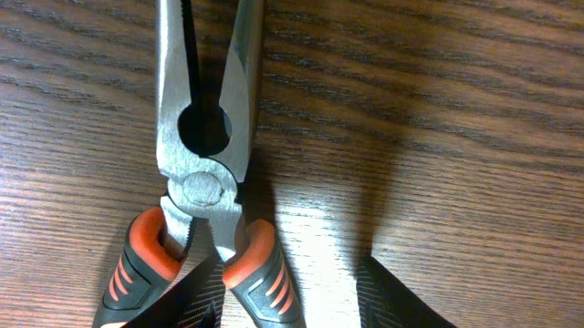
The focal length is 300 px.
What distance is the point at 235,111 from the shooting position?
0.206 ft

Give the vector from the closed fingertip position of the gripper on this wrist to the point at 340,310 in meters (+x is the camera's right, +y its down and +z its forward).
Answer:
(0.019, 0.018, 0.011)

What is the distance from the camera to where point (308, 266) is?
9.7 cm

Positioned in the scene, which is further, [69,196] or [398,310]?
[69,196]

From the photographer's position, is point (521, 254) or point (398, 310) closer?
point (398, 310)

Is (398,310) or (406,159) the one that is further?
(406,159)

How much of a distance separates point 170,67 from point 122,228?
0.06 metres

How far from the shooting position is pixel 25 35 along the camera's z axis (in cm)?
6.6

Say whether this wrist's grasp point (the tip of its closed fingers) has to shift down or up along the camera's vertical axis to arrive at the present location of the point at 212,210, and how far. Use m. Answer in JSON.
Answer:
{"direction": "up", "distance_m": 0.024}

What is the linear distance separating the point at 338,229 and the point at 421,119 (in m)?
0.04

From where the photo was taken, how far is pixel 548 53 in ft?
0.23

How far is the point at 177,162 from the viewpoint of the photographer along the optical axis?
0.215 ft

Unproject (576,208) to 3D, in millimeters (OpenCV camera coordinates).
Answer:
(88, 14, 90)

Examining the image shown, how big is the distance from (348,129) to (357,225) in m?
0.03

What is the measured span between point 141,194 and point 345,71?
65mm

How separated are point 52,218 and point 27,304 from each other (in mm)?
40

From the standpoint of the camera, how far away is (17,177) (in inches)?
3.18

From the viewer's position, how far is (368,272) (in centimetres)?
8.2

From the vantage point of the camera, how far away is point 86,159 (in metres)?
0.08

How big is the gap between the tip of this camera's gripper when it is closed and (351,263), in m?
0.02

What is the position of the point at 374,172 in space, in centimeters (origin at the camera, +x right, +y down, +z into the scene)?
(2.4, 0.3, 8.3)

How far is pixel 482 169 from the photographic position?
84 millimetres

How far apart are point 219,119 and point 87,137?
0.04m

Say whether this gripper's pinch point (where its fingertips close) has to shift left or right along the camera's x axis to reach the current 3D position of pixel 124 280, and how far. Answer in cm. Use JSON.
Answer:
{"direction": "left", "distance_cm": 4.3}

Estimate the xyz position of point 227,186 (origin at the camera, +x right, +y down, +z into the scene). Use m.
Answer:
(-0.014, 0.005, 0.068)
